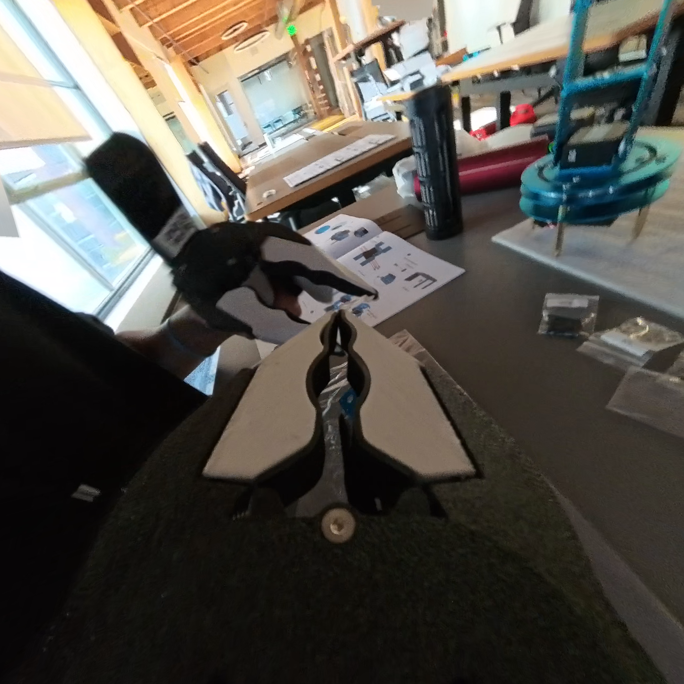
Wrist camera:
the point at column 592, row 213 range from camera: 27.5 centimeters.
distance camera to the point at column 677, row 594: 13.7 centimeters.
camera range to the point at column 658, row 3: 103.9 centimeters.
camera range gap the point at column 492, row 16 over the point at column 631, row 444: 417.8 centimeters.
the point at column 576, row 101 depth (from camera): 26.6 centimeters.
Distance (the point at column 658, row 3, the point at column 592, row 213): 161.9 centimeters.
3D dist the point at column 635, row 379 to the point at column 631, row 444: 5.0 centimeters.
